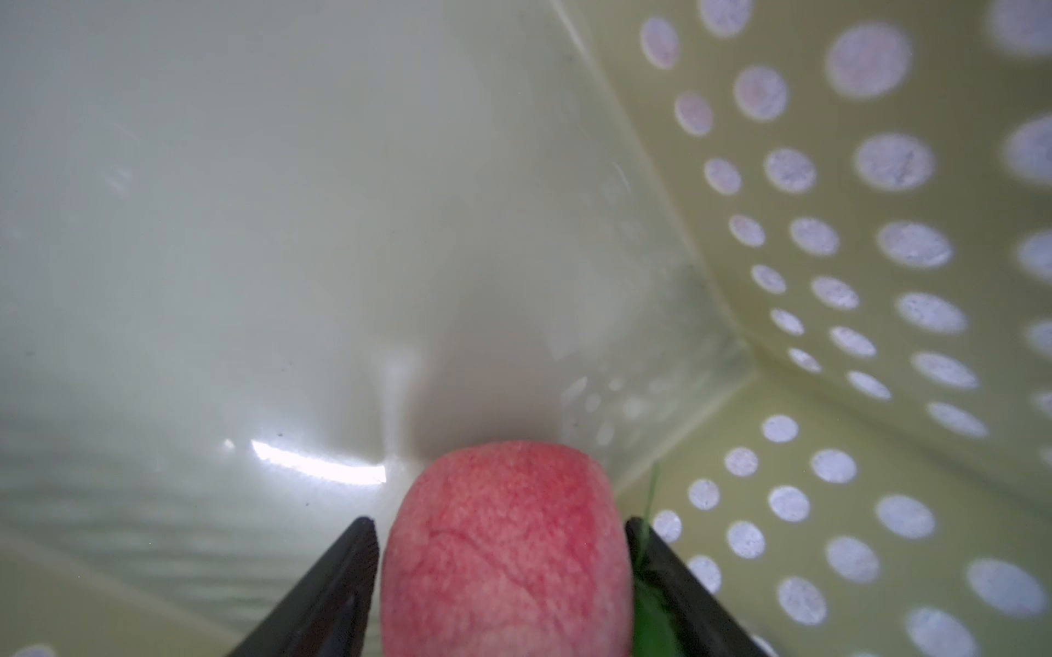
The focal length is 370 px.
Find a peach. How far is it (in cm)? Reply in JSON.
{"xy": [506, 576], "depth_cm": 6.9}
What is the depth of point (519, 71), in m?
0.088
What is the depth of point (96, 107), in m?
0.075
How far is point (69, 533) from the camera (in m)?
0.103
